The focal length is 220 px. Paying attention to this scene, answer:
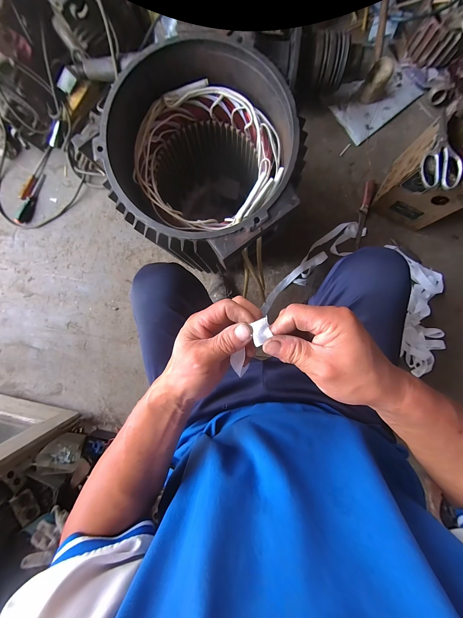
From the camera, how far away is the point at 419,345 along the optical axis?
784 millimetres

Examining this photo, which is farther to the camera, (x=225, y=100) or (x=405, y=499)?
(x=225, y=100)

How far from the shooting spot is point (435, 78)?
2.606 ft

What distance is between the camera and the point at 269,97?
0.431 m

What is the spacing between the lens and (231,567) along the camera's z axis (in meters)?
0.178

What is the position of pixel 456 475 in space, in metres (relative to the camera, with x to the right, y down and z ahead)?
(0.226, 0.167, 0.226)

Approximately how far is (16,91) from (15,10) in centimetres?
19.0

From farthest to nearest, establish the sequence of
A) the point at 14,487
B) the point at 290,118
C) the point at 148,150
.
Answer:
the point at 14,487, the point at 148,150, the point at 290,118

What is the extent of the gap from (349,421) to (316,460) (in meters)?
0.093

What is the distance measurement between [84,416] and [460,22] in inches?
72.77

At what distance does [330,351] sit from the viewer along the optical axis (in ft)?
0.625

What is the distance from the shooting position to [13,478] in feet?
2.467

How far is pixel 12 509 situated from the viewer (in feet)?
2.365

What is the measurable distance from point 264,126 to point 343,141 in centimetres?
56.1

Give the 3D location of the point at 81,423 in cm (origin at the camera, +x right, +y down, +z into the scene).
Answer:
(-58.1, 44.4, 87.4)

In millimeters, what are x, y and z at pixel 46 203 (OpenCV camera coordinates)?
(-712, -405, 866)

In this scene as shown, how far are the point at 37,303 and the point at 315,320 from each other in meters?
1.073

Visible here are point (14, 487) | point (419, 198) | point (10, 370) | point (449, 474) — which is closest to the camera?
point (449, 474)

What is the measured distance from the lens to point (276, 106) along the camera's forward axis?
0.431 m

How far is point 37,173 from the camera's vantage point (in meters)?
0.868

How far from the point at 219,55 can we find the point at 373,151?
27.46 inches

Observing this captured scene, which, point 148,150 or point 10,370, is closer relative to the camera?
point 148,150

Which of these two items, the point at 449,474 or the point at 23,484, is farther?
the point at 23,484
